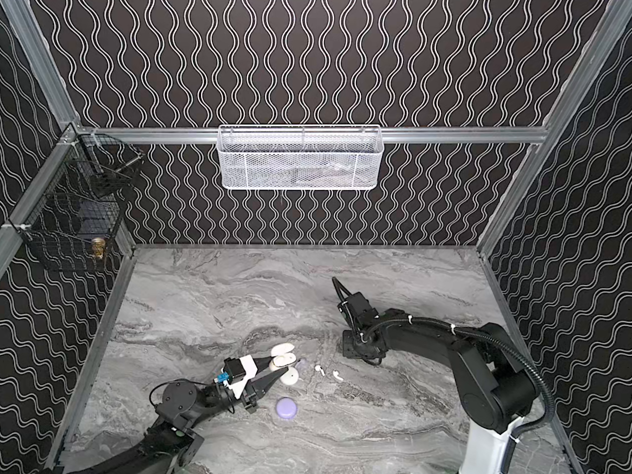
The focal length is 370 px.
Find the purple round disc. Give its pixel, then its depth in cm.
(286, 407), 88.6 cm
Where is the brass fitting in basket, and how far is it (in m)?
(98, 243), 0.833 m
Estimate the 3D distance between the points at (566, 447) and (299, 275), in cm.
79.9
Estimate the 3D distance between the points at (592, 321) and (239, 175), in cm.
85.2
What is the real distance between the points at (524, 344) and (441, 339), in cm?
65.9
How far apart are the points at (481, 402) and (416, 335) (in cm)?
14.7
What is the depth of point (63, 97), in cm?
86.4
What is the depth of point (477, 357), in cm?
52.1
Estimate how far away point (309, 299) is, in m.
1.105
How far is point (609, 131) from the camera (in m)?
0.775
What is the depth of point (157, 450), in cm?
58.9
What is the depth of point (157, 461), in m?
0.574
